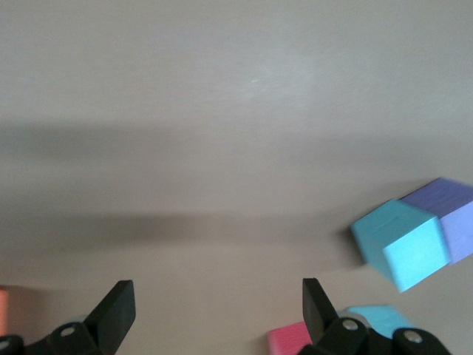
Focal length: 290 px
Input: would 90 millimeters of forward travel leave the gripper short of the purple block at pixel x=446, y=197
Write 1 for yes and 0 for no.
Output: 1
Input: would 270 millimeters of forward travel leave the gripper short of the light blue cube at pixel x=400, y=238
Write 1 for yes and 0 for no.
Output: 0
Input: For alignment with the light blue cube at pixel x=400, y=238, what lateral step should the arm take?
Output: right 16.9 centimeters
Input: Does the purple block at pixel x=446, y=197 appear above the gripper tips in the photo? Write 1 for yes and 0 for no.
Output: 1
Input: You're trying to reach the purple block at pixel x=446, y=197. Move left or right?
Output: right
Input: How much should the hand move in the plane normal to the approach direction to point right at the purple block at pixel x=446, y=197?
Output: right 23.5 centimeters, then up 2.3 centimeters
